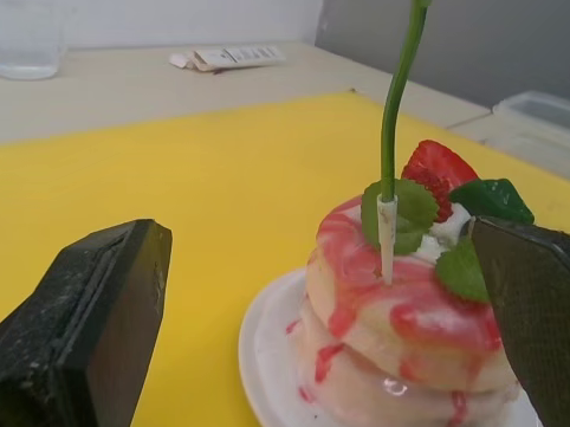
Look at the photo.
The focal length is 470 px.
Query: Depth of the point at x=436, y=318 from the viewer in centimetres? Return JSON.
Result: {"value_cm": 13.2}
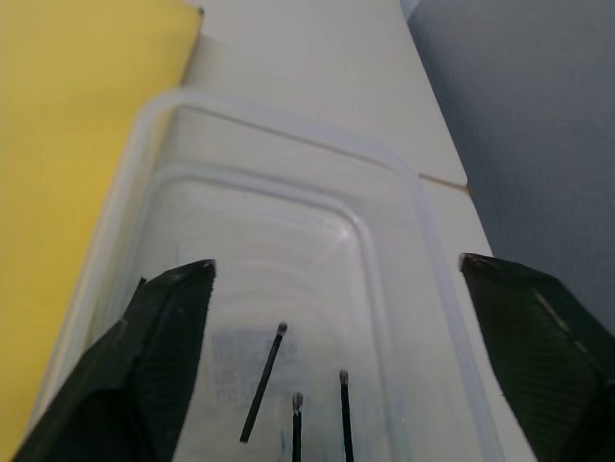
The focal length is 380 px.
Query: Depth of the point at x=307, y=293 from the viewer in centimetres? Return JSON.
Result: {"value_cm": 21.2}
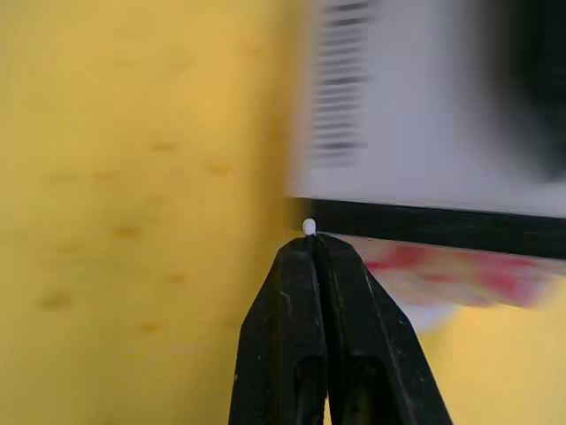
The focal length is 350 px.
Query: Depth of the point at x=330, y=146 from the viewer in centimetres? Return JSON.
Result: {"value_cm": 10.5}
